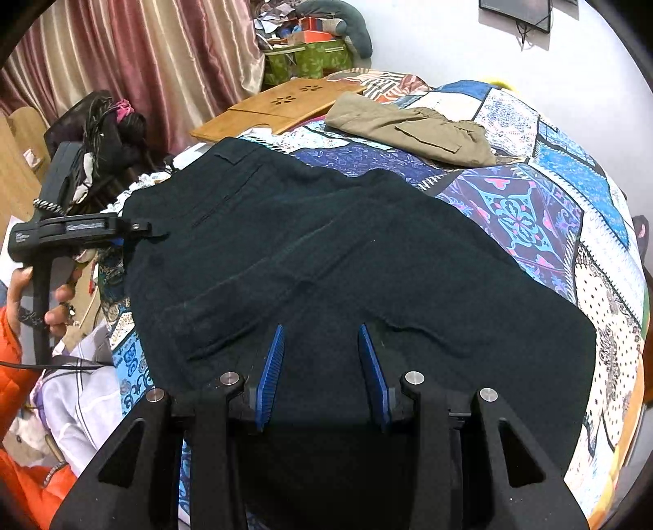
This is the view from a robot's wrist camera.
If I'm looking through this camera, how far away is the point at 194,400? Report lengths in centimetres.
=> Roughly 7 cm.
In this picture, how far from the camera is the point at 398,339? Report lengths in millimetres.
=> Roughly 125 mm.
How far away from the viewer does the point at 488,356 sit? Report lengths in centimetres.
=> Roughly 10 cm.
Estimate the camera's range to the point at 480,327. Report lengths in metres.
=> Roughly 0.11 m.
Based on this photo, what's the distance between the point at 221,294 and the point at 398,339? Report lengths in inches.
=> Roughly 4 in.
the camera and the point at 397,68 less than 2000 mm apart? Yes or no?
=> Yes.
